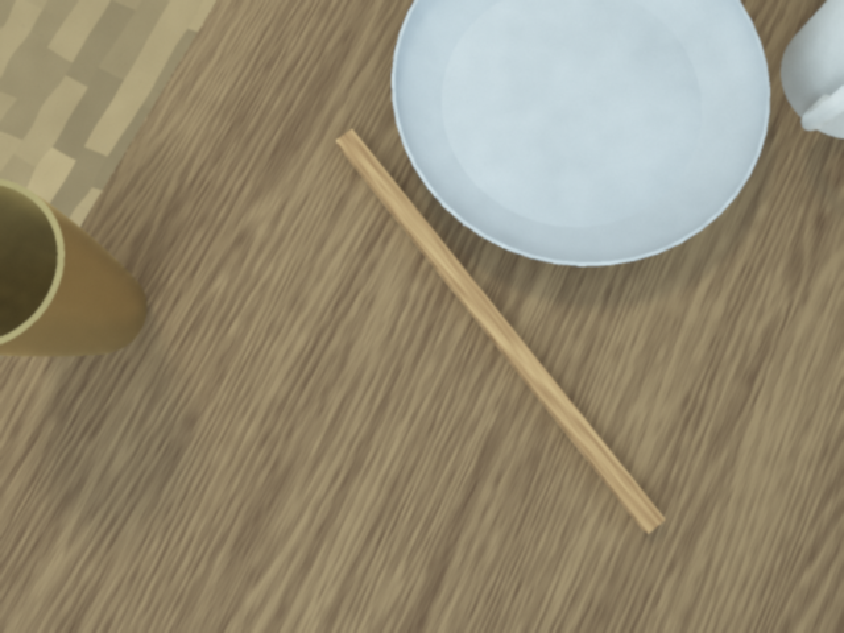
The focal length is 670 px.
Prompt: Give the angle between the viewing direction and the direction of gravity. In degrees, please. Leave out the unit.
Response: 10

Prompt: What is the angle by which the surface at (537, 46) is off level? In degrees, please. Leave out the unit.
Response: 0

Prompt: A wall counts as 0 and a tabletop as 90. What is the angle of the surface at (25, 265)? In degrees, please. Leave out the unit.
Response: 7

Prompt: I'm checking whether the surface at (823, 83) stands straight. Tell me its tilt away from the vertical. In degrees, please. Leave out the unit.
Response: 1

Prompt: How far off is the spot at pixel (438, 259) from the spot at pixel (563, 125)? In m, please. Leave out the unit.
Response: 0.11

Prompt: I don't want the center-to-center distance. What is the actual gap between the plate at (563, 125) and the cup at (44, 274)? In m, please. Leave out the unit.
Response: 0.16

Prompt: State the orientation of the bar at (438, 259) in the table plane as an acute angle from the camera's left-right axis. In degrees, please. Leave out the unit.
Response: 52

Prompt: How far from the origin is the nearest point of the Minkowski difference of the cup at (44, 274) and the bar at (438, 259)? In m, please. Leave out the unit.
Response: 0.13

